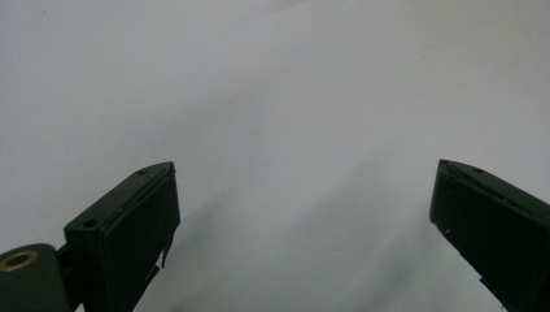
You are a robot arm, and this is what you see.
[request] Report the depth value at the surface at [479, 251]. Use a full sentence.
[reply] The z-distance from the camera to the surface at [479, 251] is 7.2cm.
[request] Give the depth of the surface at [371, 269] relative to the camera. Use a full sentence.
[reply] Measured from the camera, the surface at [371, 269] is 10.7cm away.
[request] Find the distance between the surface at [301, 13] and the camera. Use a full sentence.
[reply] Along the camera's viewing axis, the surface at [301, 13] is 18.6cm out.
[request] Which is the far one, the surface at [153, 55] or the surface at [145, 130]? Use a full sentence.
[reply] Given the surface at [153, 55] and the surface at [145, 130], the farther one from the lens is the surface at [153, 55].
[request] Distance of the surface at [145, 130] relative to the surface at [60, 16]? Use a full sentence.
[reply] distance from the surface at [60, 16] to the surface at [145, 130] is roughly 11.2cm
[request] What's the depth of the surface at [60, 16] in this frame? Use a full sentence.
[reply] The surface at [60, 16] appears at a camera distance of 17.5cm.
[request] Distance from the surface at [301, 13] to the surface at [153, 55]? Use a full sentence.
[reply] The Euclidean distance from the surface at [153, 55] to the surface at [301, 13] measures 9.8cm.
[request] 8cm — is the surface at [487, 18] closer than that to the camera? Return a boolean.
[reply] False
